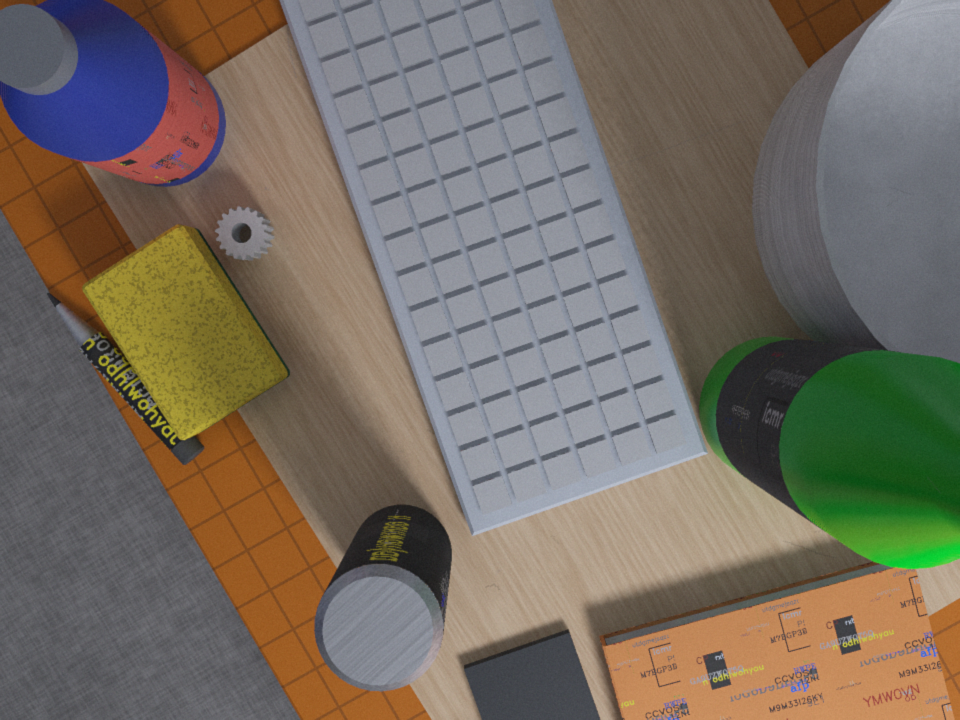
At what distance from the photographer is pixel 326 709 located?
0.568 meters

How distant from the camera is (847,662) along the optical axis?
21.46 inches

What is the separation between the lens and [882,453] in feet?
1.113

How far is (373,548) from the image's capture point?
1.503ft

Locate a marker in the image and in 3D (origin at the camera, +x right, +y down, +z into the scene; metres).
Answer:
(126, 382), at (-0.183, 0.012, 0.543)

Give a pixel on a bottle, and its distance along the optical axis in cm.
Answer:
[107,92], 41.3 cm

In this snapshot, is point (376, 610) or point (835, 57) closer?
point (376, 610)

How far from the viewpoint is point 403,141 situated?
1.743 ft

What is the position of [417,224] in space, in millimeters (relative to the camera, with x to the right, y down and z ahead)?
(-32, -69, 537)

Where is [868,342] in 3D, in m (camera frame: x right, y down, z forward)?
(0.168, -0.008, 0.455)

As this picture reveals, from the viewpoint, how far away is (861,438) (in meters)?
0.349

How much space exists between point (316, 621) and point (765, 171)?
0.305 meters

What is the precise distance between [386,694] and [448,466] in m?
0.132

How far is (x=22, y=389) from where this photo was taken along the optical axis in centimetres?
135.9

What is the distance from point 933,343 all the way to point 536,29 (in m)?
0.262

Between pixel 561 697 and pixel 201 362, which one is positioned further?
pixel 561 697

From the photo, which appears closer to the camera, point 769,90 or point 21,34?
point 21,34

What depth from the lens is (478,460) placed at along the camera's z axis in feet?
1.774

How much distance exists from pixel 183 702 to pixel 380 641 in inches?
42.18
